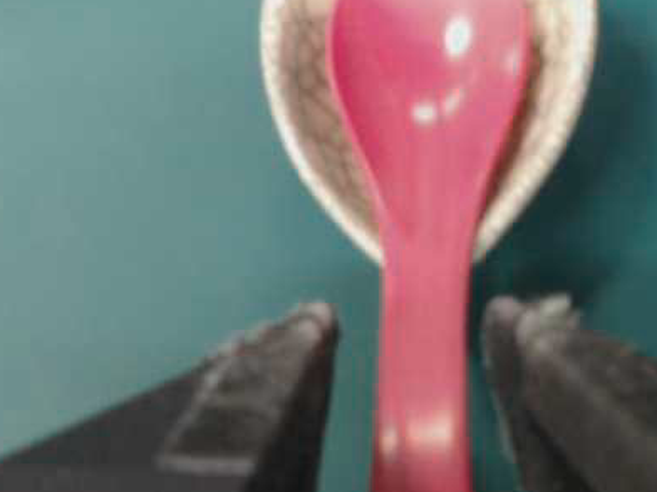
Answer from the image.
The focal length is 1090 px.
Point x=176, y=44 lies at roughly 24 centimetres from the camera.
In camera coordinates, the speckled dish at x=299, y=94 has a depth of 21 centimetres.
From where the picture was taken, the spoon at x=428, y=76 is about 20 centimetres away.
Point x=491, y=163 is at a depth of 19 centimetres.
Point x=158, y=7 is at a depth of 25 centimetres.
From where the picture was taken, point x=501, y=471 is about 19 centimetres away.
